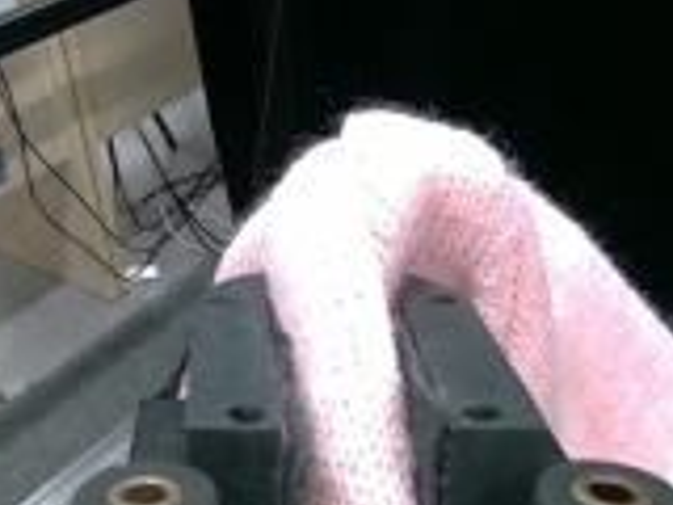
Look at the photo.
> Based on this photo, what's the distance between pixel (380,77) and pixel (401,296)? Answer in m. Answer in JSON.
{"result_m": 1.51}
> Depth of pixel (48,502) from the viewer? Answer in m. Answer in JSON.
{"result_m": 1.33}
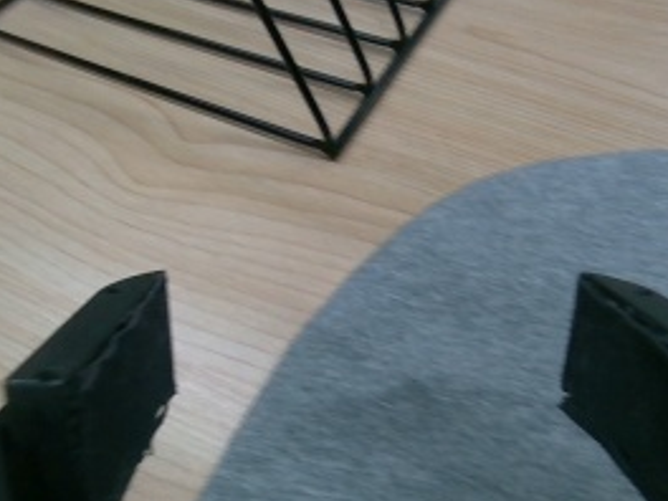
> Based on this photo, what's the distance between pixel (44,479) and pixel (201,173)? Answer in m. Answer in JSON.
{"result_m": 0.14}
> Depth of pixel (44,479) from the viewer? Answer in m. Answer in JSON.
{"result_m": 0.06}
